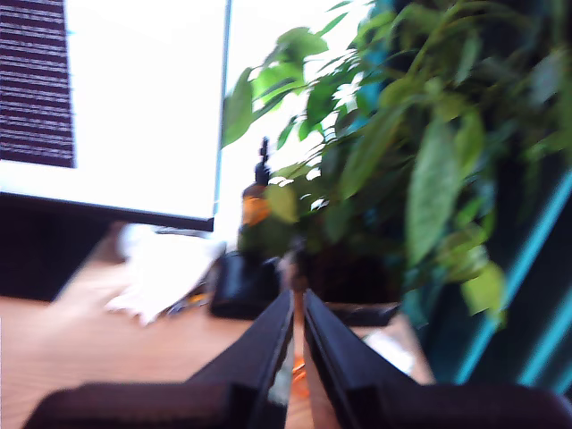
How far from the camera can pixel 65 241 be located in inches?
23.41

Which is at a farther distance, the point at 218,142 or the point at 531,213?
the point at 531,213

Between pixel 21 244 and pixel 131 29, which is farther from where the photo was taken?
pixel 21 244

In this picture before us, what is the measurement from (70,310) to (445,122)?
1.551 feet

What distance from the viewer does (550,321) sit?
2.095ft

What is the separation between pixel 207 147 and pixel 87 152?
131 mm

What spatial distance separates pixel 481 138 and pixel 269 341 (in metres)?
0.23

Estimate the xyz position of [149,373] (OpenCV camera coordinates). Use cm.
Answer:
(-15.2, 17.0, 43.8)

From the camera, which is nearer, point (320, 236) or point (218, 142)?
point (218, 142)

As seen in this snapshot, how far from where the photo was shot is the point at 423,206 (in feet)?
0.76

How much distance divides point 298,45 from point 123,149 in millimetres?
215

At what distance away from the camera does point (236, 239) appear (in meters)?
0.61

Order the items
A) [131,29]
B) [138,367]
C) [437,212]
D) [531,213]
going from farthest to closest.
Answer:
[531,213] → [138,367] → [131,29] → [437,212]

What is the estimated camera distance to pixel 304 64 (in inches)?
17.47

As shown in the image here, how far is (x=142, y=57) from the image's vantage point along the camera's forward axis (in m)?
0.40

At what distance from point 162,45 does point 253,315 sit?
0.32 metres

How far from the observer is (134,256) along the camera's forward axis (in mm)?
549

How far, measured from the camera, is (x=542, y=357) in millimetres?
678

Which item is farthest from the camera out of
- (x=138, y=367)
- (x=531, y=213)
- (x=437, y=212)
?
(x=531, y=213)

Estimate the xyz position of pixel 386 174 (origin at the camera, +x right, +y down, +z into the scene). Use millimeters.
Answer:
(95, -40, 406)

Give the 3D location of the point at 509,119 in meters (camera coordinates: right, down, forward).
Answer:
(0.237, -0.104, 0.444)

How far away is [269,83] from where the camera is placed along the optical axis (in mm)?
447

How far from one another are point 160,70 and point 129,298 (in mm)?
282
